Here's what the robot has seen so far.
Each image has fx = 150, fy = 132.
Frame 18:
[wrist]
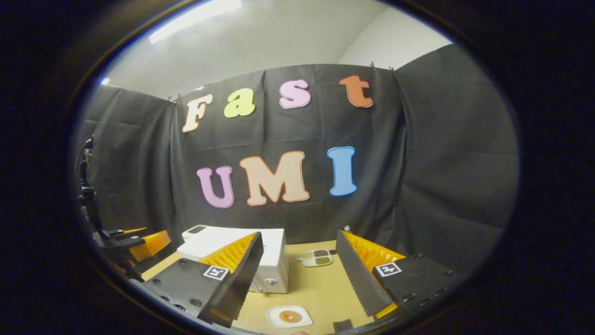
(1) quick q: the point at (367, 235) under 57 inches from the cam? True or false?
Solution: True
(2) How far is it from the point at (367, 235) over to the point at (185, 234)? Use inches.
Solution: 43.6 inches
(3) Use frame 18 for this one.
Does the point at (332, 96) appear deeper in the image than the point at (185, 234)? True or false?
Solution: True
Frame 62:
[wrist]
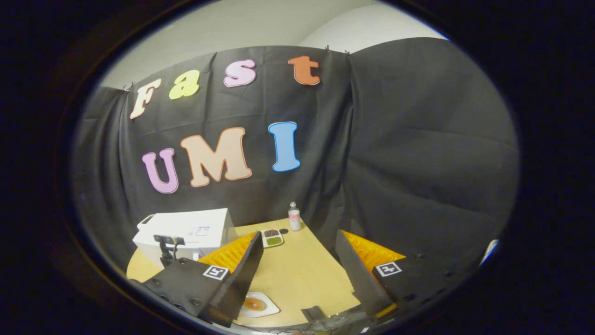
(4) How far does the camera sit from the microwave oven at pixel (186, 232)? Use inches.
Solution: 14.7 inches
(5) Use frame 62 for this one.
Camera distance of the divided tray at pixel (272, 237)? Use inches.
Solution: 27.2 inches
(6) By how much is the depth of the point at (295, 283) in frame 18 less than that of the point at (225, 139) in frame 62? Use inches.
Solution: 8.5 inches
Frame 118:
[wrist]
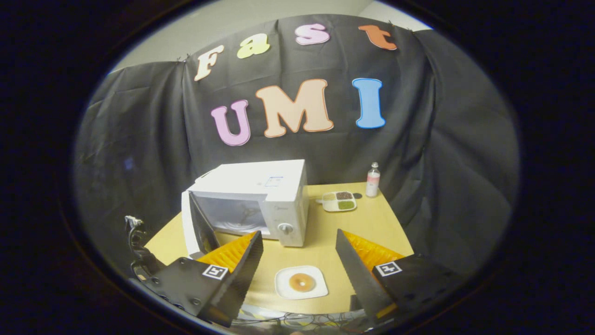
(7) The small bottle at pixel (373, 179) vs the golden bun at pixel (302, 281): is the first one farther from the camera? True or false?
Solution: True
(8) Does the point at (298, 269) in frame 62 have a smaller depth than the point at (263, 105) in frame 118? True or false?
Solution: True
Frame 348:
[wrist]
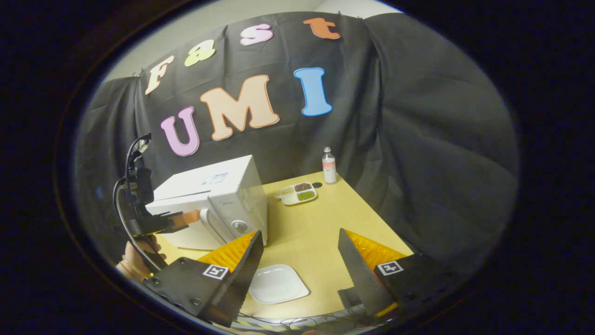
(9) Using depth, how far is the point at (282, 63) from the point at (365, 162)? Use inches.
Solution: 31.3 inches
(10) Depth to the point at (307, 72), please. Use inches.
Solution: 23.5 inches
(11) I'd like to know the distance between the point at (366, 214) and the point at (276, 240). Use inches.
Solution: 12.4 inches
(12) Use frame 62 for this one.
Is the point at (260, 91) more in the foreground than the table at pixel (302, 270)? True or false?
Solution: False
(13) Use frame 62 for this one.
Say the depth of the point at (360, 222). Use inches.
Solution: 34.5 inches
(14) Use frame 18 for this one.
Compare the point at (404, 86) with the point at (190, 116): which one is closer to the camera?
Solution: The point at (404, 86)
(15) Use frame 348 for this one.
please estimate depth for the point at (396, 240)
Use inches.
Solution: 12.0 inches
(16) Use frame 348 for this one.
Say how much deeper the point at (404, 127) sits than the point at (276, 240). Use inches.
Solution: 6.2 inches
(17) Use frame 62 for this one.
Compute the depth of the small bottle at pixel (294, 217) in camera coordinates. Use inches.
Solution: 28.7 inches
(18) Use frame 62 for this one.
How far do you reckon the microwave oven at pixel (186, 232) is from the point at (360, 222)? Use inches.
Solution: 38.1 inches
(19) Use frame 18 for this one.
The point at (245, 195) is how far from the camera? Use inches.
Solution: 32.3 inches
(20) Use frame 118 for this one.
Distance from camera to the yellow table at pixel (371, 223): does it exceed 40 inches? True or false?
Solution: False
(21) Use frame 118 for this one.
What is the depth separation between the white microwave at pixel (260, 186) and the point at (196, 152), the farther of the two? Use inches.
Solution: 18.6 inches
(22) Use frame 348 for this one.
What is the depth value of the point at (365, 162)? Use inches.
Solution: 33.6 inches
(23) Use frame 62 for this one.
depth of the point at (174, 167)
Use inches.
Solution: 24.6 inches
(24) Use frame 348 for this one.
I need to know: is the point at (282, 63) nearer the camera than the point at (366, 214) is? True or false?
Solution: False
